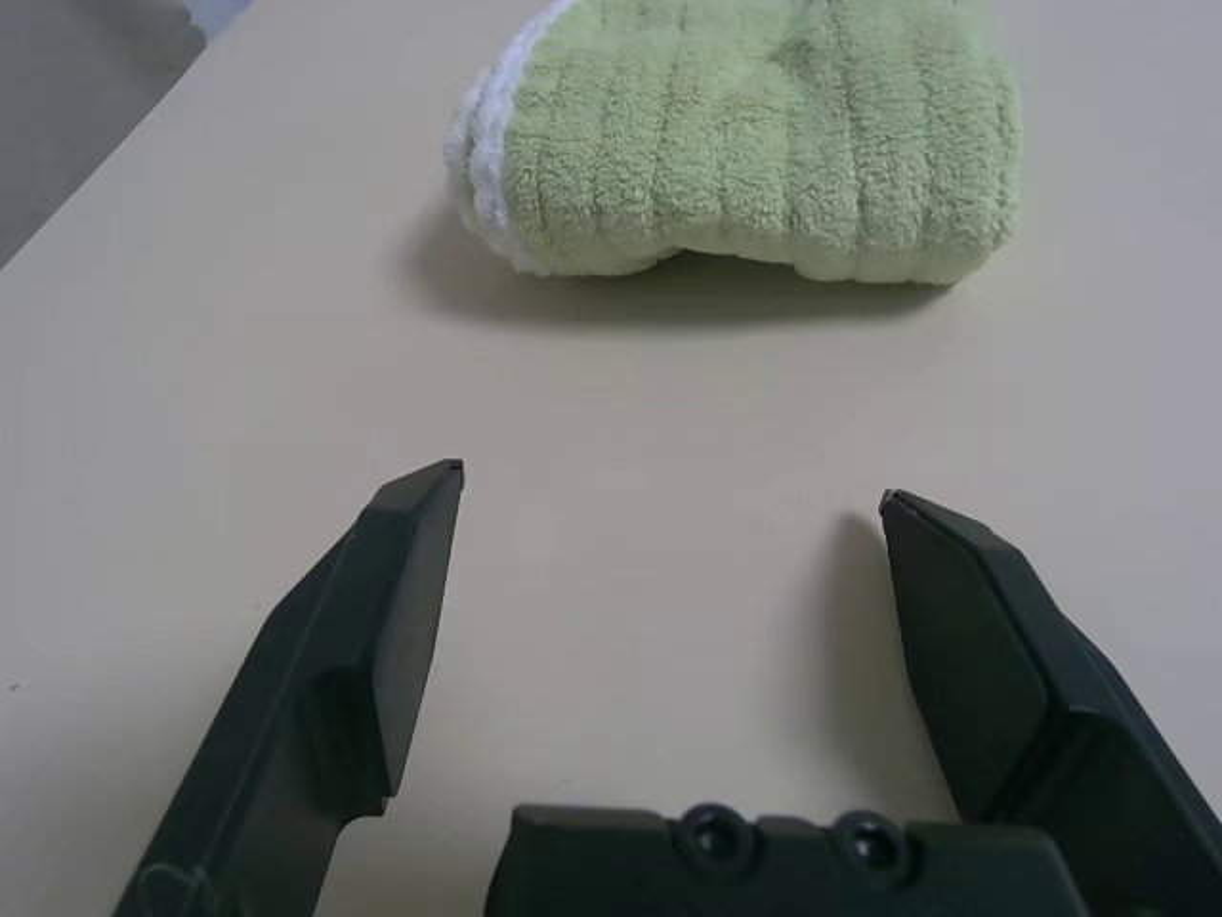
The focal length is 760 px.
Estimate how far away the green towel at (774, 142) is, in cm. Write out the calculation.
Actual size ≈ 13.1 cm
Endpoints: (447, 142), (1020, 142)
Size in pixels = 1020 − 447 = 573 px
Distance = focal length × actual size / size in pixels = 760 × 13.1 / 573 = 17.4 cm
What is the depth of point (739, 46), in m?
0.178
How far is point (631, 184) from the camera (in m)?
0.171
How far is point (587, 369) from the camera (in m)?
0.194
